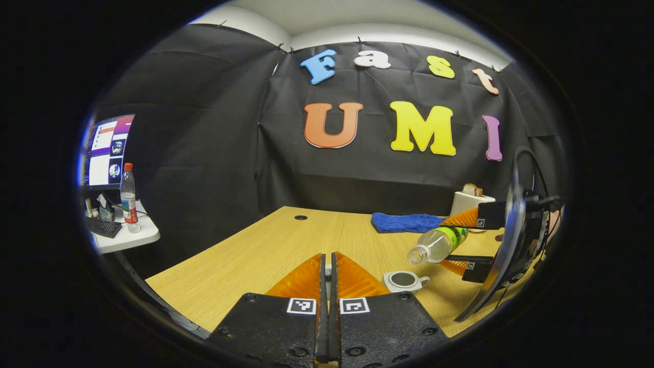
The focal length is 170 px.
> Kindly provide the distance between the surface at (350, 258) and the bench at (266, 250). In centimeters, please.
About 21 centimeters.
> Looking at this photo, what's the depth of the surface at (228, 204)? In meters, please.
About 0.68 meters from the camera.
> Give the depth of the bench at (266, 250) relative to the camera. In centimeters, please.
35 centimeters.
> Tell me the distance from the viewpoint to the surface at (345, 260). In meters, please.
Approximately 0.13 meters.
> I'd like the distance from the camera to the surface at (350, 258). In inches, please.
I'd estimate 14 inches.
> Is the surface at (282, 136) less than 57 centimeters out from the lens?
Nope.
